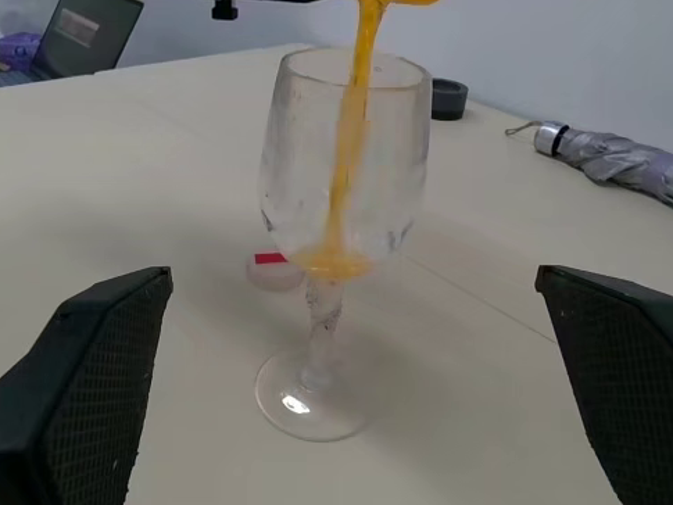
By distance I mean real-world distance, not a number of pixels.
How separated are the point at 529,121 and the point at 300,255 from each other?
0.553 m

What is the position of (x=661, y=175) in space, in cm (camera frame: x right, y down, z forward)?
(30.1, -7.2, 52.1)

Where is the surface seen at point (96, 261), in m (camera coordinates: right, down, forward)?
(-0.166, 0.006, 0.366)

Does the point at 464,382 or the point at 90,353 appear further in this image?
the point at 464,382

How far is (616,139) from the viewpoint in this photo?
0.555 m

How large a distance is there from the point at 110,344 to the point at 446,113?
64.1 cm

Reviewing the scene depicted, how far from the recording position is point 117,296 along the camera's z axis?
0.079m

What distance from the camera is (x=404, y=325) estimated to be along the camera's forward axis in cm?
34.4

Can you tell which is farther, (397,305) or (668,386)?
(397,305)

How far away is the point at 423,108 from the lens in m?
0.215

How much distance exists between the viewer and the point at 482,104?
2.394 feet

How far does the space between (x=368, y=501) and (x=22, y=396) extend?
0.212 m

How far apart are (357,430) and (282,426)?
0.122 ft

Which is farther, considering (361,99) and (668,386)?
(361,99)

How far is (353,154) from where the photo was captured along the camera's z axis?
20.7 cm

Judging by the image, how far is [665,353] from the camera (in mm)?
72

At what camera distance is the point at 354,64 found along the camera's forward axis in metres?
0.214

